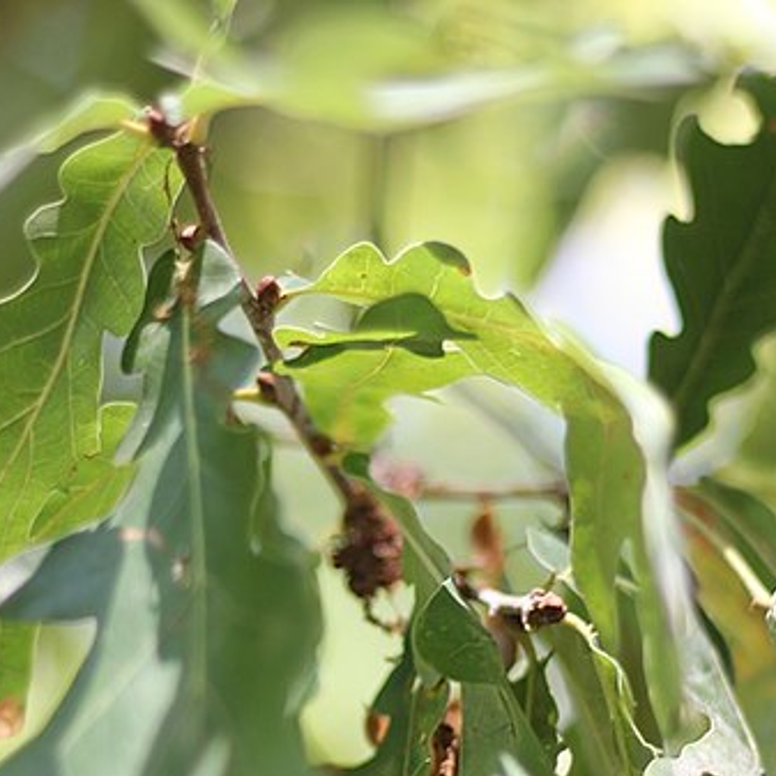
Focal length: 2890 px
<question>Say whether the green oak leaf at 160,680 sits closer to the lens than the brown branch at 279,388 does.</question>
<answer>Yep.</answer>
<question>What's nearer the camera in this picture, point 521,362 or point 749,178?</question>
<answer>Point 521,362 is closer to the camera.</answer>
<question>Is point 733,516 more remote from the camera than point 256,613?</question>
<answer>Yep.</answer>
